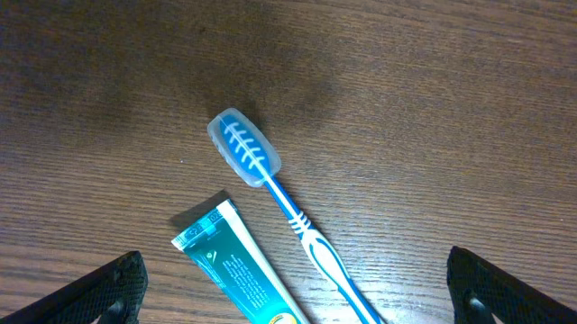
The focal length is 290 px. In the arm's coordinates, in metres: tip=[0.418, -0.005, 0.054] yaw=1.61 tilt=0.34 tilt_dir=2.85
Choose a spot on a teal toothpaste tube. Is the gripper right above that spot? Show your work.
Teal toothpaste tube: pixel (217, 243)
Spot straight below the gripper: (272, 214)
Offset right in the picture ≈ -0.028 m
Offset up in the picture ≈ -0.012 m
Picture right, in the arm's axes = (cos(yaw), sin(yaw)) = (cos(1.61), sin(1.61)) = (-0.039, 0.999)
Picture up, in the arm's axes = (-sin(yaw), cos(yaw)) = (-0.999, -0.039)
Move = offset right × picture right + offset up × picture up = -0.028 × (-0.039, 0.999) + (-0.012) × (-0.999, -0.039) = (0.013, -0.028) m
Goal = tip + move = (0.418, -0.005) + (0.013, -0.028) = (0.431, -0.033) m
Length of the move = √(0.013² + (-0.028)²) = 0.031 m
Lined up (within 0.02 m)? 0.031 ≥ 0.02, so no
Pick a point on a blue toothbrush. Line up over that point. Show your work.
Blue toothbrush: pixel (247, 151)
Spot straight below the gripper: (272, 214)
Offset right in the picture ≈ -0.013 m
Offset up in the picture ≈ 0.036 m
Picture right, in the arm's axes = (cos(yaw), sin(yaw)) = (cos(1.61), sin(1.61)) = (-0.039, 0.999)
Picture up, in the arm's axes = (-sin(yaw), cos(yaw)) = (-0.999, -0.039)
Move = offset right × picture right + offset up × picture up = -0.013 × (-0.039, 0.999) + 0.036 × (-0.999, -0.039) = (-0.035, -0.014) m
Goal = tip + move = (0.418, -0.005) + (-0.035, -0.014) = (0.383, -0.019) m
Length of the move = √((-0.035)² + (-0.014)²) = 0.038 m
Lined up before the move (within 0.02 m)? 0.038 ≥ 0.02, so no
